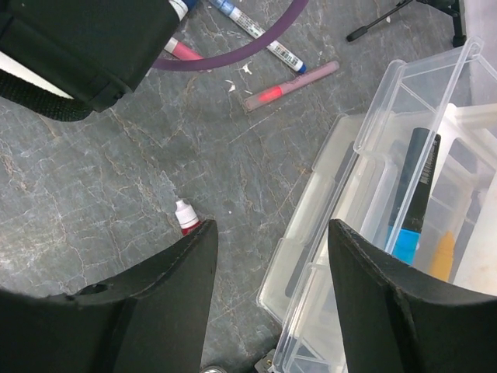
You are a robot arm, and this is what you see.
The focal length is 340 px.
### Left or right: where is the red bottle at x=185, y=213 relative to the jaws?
For the red bottle at x=185, y=213, it's left.

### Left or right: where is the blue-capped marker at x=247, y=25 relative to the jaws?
For the blue-capped marker at x=247, y=25, it's left.

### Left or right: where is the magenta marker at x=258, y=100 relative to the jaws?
For the magenta marker at x=258, y=100, it's left.

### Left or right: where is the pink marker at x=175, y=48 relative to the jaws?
For the pink marker at x=175, y=48, it's left.

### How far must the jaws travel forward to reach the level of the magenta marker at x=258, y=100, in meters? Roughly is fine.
That'd be 0.19 meters.

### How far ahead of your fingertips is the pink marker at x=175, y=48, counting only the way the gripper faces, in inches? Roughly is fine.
8 inches more.

